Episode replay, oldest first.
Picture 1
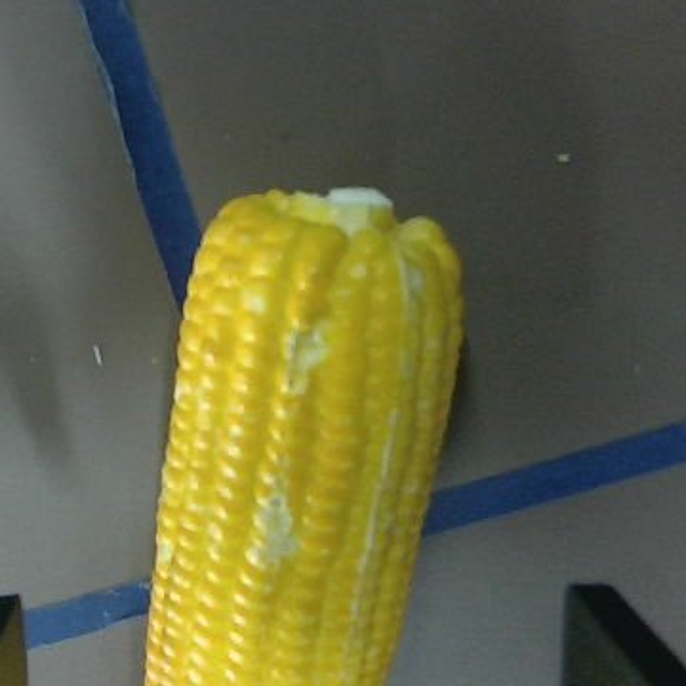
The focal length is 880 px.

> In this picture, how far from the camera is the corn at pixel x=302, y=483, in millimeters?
148 mm
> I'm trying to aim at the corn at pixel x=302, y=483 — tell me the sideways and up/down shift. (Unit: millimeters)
right 2 mm, up 27 mm
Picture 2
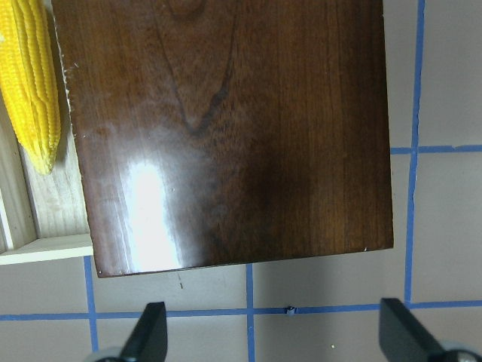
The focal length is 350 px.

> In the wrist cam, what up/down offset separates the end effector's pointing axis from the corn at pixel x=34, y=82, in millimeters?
up 131 mm
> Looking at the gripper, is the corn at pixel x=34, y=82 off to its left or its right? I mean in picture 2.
left
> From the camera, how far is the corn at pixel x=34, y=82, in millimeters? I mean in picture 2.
326 mm
